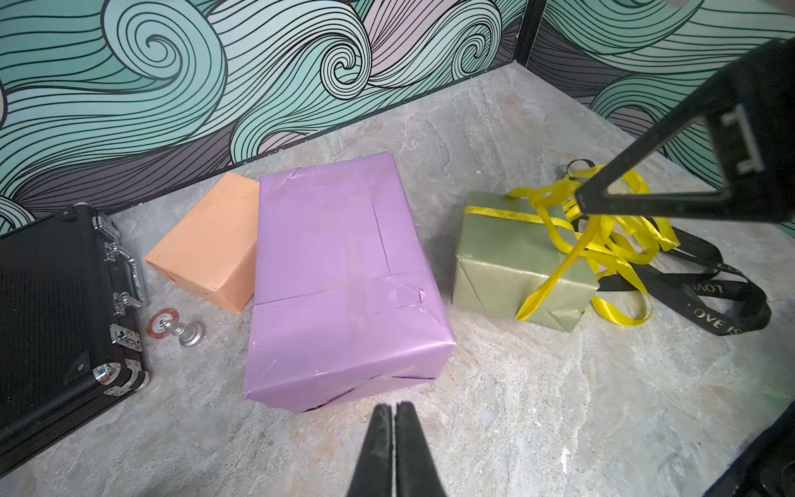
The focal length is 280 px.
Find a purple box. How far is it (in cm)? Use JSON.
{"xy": [352, 335], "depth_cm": 23.4}
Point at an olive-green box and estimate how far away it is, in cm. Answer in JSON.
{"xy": [509, 257], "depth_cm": 28.5}
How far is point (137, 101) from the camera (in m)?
0.44
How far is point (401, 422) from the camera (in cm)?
8.2
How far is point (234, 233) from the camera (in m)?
0.38
